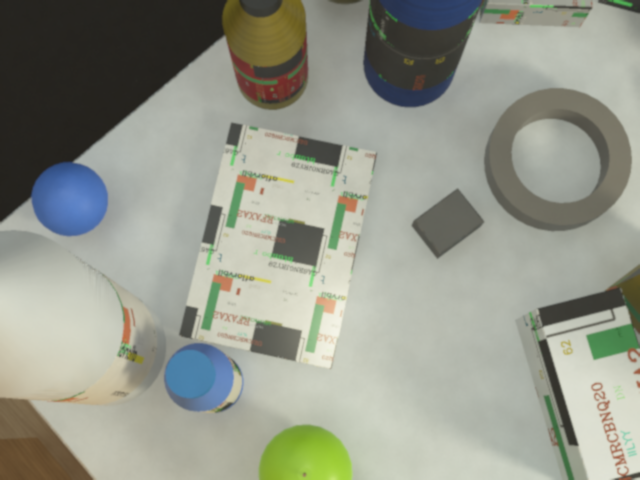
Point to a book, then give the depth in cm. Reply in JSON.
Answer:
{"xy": [279, 245], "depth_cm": 71.1}

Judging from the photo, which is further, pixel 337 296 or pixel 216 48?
pixel 216 48

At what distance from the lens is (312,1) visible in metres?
0.764

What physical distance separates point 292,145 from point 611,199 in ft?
0.823

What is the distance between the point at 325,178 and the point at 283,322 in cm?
11.8

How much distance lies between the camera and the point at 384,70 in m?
0.691

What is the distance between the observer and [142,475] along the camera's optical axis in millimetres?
689

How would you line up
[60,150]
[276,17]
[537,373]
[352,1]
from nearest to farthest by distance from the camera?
[276,17] → [537,373] → [352,1] → [60,150]

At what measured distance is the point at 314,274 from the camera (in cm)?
70.6

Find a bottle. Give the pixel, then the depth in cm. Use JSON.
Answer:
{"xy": [203, 379], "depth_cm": 57.4}

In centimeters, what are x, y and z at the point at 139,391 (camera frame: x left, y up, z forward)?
(13.5, -11.3, 68.4)

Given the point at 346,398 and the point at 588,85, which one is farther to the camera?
the point at 588,85

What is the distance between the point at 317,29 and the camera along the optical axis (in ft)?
2.491

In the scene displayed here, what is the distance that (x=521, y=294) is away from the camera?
715mm

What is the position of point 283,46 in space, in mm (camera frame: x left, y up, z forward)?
(25, 134, 636)

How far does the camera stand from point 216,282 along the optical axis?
70.5 centimetres

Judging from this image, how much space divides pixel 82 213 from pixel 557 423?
1.246ft

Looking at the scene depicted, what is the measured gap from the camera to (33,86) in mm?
1191

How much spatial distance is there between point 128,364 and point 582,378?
1.007 feet
